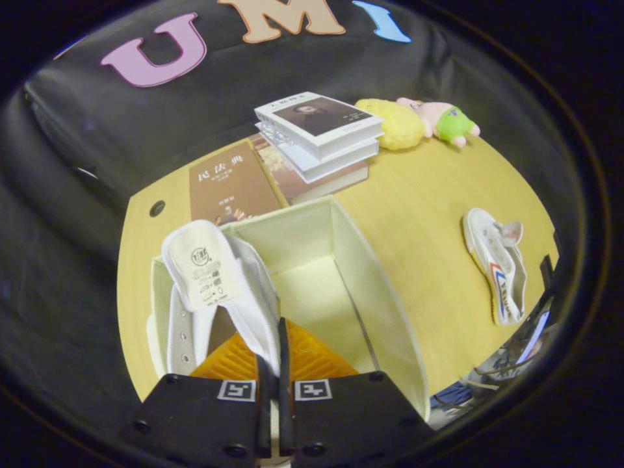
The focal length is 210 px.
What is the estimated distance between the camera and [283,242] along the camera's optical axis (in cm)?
23.4

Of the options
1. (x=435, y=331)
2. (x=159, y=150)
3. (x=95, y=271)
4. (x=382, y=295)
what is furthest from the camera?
(x=159, y=150)

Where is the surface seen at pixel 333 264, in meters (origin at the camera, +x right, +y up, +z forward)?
(0.033, -0.051, 0.312)

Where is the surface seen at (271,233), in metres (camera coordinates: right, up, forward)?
(-0.040, 0.000, 0.208)

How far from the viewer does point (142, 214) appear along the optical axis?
1.464ft

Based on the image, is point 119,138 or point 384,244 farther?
point 119,138

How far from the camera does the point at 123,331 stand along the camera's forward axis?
27.6cm

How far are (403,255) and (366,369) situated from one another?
207mm

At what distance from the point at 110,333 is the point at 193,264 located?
0.57 meters

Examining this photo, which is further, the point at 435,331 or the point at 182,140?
the point at 182,140

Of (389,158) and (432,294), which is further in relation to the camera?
(389,158)

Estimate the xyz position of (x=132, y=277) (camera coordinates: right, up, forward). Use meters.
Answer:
(-0.402, -0.111, 0.346)

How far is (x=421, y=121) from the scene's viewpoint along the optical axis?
0.39 metres

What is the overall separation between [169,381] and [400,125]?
0.53 metres

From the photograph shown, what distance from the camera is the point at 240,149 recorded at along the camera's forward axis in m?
0.46

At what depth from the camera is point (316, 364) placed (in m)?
0.09

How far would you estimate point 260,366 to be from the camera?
8.0 cm

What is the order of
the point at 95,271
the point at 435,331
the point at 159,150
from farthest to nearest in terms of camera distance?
the point at 159,150
the point at 95,271
the point at 435,331

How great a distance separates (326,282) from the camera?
0.30 m

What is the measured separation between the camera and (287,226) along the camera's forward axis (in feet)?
0.67

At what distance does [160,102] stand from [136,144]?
0.663ft

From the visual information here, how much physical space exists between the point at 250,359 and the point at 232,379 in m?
0.02

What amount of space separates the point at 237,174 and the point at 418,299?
1.394ft
